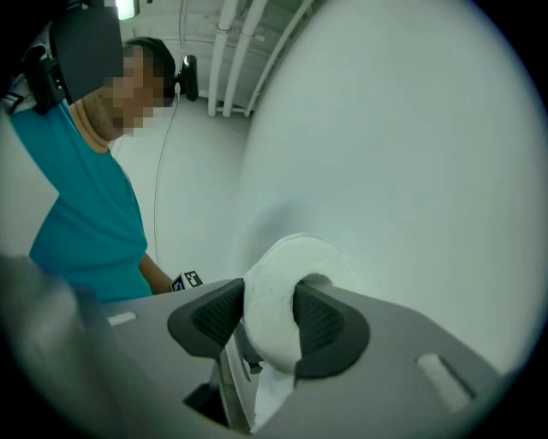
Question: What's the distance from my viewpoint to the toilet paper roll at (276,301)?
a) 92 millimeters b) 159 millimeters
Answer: a)

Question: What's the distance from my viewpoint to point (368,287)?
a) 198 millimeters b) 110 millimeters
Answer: b)

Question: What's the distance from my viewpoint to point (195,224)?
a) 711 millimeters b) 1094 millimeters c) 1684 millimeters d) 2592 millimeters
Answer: b)

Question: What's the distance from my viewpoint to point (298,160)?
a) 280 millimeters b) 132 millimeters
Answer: a)

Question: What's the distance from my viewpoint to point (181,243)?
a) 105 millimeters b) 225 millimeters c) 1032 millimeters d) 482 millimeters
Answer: c)

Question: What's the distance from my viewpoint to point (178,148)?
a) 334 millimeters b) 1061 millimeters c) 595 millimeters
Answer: b)

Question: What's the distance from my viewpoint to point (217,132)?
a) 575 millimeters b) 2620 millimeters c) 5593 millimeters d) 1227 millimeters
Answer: d)

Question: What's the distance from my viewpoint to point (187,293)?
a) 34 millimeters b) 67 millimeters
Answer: b)

